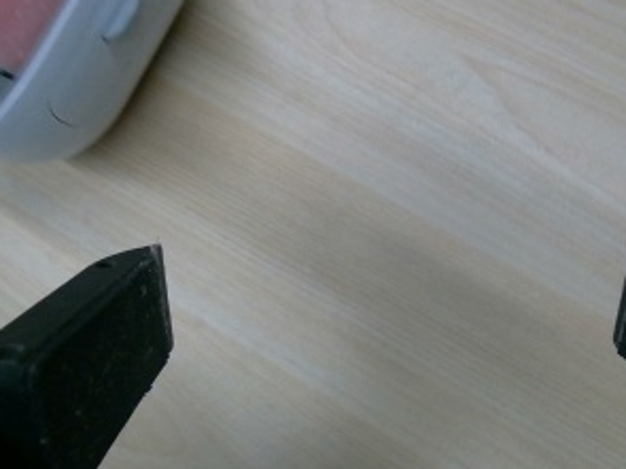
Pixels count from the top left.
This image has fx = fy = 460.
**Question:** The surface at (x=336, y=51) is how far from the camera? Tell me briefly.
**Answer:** The surface at (x=336, y=51) sits 202 mm from the camera.

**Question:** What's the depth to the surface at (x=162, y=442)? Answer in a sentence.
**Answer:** In camera coordinates, the surface at (x=162, y=442) has a depth of 197 mm.

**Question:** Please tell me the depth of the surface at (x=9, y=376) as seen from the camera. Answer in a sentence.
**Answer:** From the look of it, the surface at (x=9, y=376) is 58 mm from the camera.

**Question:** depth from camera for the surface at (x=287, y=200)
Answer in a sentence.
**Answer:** The z-distance from the camera to the surface at (x=287, y=200) is 198 mm.

